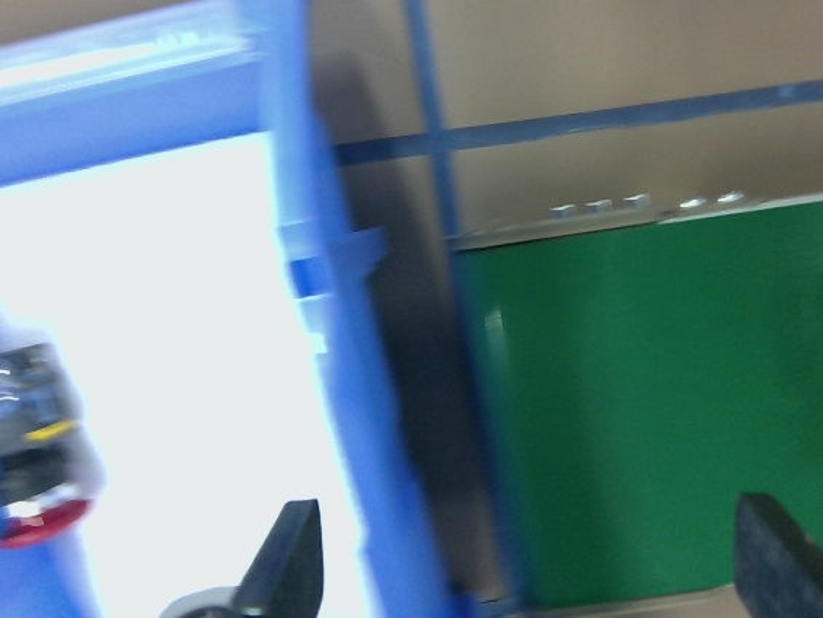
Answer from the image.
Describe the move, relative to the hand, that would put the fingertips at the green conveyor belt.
right by 62 millimetres, up by 8 millimetres, forward by 101 millimetres

